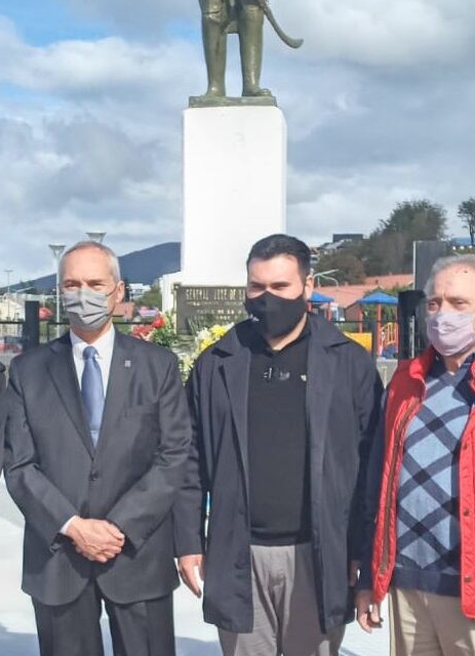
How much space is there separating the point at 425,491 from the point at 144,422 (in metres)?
0.89

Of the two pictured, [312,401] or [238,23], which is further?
[238,23]

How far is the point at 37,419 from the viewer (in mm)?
3228

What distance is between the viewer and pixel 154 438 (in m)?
3.24

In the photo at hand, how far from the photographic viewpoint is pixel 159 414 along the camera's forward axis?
3.24 meters

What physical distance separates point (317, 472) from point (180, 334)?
5.41 metres

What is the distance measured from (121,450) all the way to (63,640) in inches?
25.1

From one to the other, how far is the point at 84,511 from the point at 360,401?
934mm

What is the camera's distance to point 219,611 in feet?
10.3

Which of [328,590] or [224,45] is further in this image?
[224,45]

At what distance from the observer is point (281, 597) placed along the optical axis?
320 cm

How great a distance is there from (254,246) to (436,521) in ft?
3.26

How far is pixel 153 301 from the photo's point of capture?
2180 centimetres

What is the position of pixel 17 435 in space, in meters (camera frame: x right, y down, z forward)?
(-0.70, 0.34, 3.22)

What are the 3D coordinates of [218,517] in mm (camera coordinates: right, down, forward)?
(-62, 587, 3166)

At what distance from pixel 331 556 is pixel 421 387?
1.90 feet

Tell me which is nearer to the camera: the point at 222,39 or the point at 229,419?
the point at 229,419

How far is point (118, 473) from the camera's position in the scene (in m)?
3.17

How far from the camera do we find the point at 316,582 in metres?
3.13

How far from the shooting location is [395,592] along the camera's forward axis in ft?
10.1

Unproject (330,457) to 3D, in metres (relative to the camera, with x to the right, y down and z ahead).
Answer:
(0.29, 0.40, 3.15)
